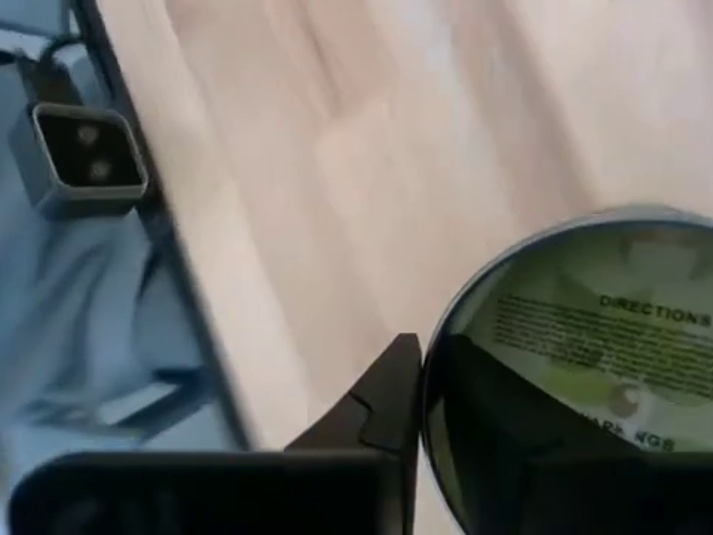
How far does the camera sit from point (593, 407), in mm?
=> 95
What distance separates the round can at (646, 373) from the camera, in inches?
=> 3.6
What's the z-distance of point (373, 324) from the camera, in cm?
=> 16.9
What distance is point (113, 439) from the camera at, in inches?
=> 9.1
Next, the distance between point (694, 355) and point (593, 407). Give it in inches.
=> 0.8
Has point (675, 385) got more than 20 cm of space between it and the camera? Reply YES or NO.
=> NO
